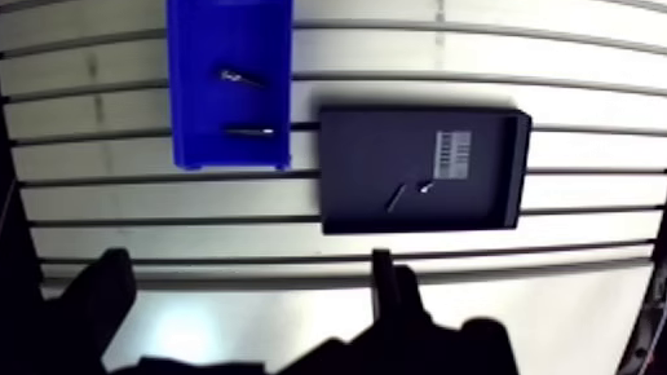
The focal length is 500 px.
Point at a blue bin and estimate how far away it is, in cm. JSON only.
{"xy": [229, 22], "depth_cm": 43.6}
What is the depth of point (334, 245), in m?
0.54
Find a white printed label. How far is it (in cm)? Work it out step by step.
Pixel: (453, 140)
Edges: (450, 179), (454, 131)
Size in pixels = sqrt((454 - 450)^2 + (179 - 131)^2) = 48 px
True size ≈ 5.0 cm
Distance = focal length * true size / size in pixels = 500 * 5.0 / 48 = 52.1 cm
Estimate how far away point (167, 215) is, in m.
0.51
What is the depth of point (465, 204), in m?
0.52
